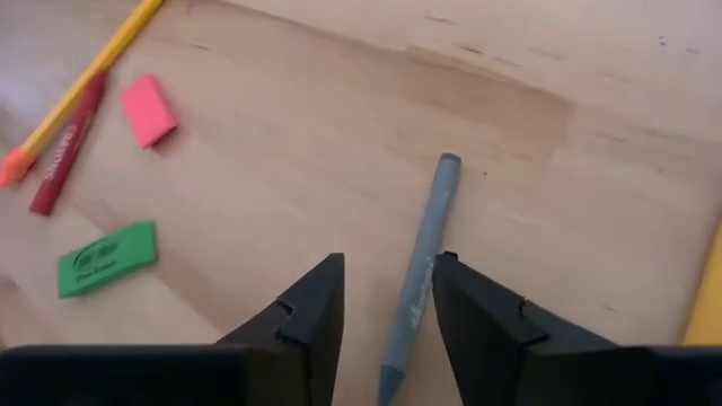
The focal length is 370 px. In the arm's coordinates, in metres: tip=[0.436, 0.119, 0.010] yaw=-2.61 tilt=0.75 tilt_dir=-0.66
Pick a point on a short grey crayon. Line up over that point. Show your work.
Short grey crayon: pixel (420, 267)
Spot straight below the gripper: (406, 276)
Offset right in the picture ≈ 0.005 m
Offset up in the picture ≈ 0.003 m
Picture right, in the arm's axes = (cos(yaw), sin(yaw)) = (cos(-2.61), sin(-2.61)) = (-0.862, -0.507)
Picture up, in the arm's axes = (-sin(yaw), cos(yaw)) = (0.507, -0.862)
Move = offset right × picture right + offset up × picture up = 0.005 × (-0.862, -0.507) + 0.003 × (0.507, -0.862) = (-0.003, -0.005) m
New position = tip + move = (0.436, 0.119) + (-0.003, -0.005) = (0.433, 0.114) m
Distance to move = √((-0.003)² + (-0.005)²) = 0.006 m
Lined up to begin with (within 0.02 m)? 0.006 < 0.02, so yes
